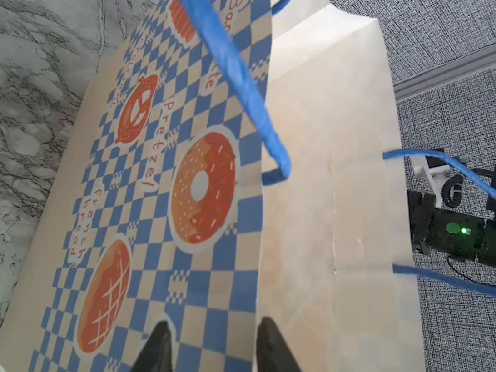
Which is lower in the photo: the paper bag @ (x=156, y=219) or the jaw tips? The jaw tips.
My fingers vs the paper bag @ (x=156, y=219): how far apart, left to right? Left: 2.2 cm.
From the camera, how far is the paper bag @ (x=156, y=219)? Around 13.0 cm.
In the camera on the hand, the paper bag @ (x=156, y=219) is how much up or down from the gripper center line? Up: 0.7 cm.
